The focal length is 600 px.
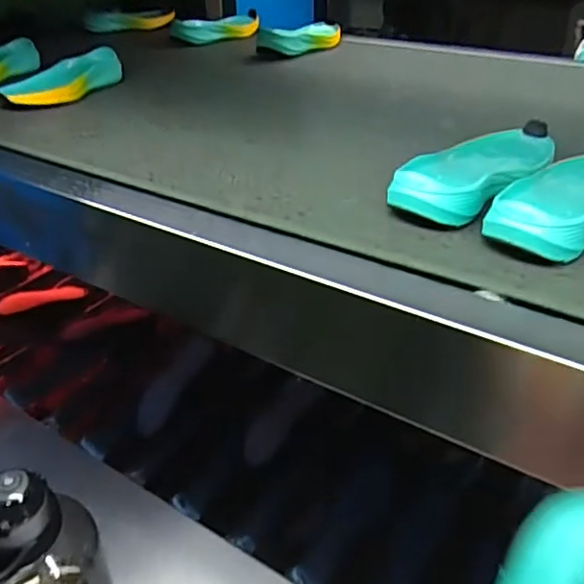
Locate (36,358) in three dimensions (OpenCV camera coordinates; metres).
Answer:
(-0.470, 0.123, 1.097)

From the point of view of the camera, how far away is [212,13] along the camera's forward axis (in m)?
1.35

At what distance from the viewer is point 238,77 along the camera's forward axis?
36.93 inches

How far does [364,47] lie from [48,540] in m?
0.94

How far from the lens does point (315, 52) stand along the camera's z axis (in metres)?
1.06

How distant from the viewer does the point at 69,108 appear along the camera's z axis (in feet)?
2.63

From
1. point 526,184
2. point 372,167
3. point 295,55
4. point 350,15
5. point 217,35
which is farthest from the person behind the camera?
point 350,15

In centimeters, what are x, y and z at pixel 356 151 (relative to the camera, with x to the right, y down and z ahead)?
(6.9, -15.0, 63.6)

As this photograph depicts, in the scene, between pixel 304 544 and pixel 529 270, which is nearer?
pixel 529 270

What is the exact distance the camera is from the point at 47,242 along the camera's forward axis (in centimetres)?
58.6

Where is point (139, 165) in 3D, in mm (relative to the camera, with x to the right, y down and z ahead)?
(-157, -130, 615)

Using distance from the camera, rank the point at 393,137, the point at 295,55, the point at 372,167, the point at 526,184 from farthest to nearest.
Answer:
1. the point at 295,55
2. the point at 393,137
3. the point at 372,167
4. the point at 526,184

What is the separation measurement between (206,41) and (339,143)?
632 millimetres

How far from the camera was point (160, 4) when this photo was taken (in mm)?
1308

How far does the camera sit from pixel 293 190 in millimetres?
554

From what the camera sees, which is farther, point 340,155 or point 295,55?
point 295,55

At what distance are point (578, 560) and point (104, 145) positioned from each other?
59.1 centimetres

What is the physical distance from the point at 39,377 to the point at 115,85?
0.57 metres

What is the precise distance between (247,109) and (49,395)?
0.71 meters

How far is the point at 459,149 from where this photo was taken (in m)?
0.59

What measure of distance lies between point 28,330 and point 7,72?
440mm

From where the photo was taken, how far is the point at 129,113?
769 millimetres
